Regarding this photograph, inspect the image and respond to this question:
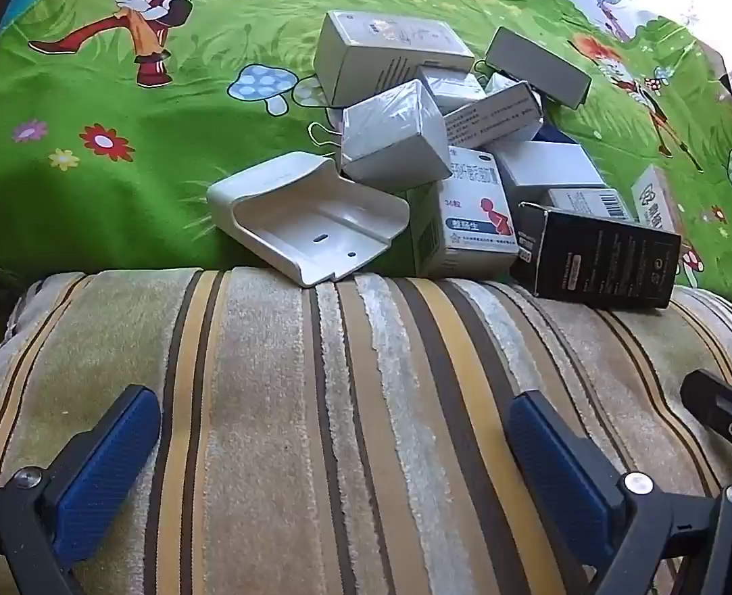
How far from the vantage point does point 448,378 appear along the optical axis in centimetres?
12.4

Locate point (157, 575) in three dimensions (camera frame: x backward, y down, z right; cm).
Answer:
(-7.2, 6.6, -4.6)

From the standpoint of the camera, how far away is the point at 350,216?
19.5cm

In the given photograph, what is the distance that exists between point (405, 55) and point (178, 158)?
0.508 ft

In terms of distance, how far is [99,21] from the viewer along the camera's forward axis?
0.226 m

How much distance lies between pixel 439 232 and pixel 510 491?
0.122 meters

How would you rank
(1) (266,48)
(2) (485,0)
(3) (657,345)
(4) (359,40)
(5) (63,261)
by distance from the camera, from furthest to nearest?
(2) (485,0), (1) (266,48), (4) (359,40), (5) (63,261), (3) (657,345)

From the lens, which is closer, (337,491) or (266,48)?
(337,491)

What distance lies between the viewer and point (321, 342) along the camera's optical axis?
0.419 feet

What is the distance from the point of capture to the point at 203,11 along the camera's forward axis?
0.290 m

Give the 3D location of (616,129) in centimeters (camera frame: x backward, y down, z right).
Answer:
(-35.6, -17.0, 26.8)

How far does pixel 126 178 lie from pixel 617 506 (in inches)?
9.53

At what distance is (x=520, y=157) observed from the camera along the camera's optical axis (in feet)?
0.726

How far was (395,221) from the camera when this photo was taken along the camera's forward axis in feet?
0.612

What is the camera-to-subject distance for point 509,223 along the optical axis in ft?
0.652

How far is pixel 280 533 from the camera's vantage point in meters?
0.085

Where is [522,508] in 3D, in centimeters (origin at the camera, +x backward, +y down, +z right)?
(-9.4, 5.5, 4.2)

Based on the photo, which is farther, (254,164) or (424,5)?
(424,5)

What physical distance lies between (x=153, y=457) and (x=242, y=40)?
12.25 inches

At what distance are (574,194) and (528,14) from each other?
1.339ft

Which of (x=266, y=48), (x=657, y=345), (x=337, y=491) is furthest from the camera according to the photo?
(x=266, y=48)

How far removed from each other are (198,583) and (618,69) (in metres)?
0.675

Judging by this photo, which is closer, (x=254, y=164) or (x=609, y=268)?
(x=609, y=268)
